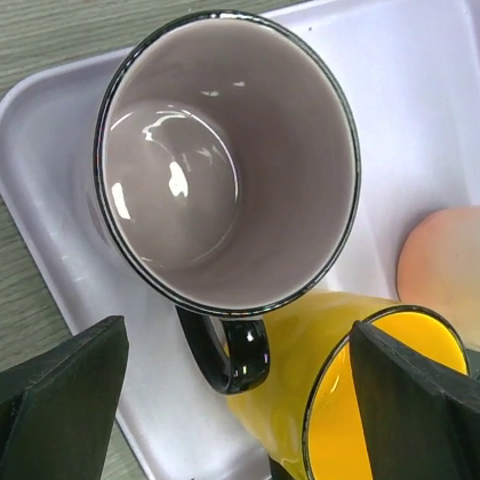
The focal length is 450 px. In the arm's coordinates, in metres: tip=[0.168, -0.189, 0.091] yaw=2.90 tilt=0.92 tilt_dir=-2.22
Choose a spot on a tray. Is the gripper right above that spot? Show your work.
Tray: at (417, 68)
Where the gripper would land: (232, 326)
Gap right in the image ≈ 0.156 m
Gap up in the image ≈ 0.138 m
Image right, in the arm's axes = (cos(yaw), sin(yaw)) = (cos(2.90), sin(2.90)) = (-0.971, 0.239)
Image up, in the arm's axes = (-sin(yaw), cos(yaw)) = (-0.239, -0.971)
Move = gap right · image right + gap up · image up = 0.156 · (-0.971, 0.239) + 0.138 · (-0.239, -0.971) = (-0.184, -0.097) m
Target = tip + move = (0.168, -0.189) + (-0.184, -0.097) = (-0.016, -0.286) m
Distance to move = √((-0.184)² + (-0.097)²) = 0.208 m
Lined up (within 0.02 m)? 0.208 ≥ 0.02, so no
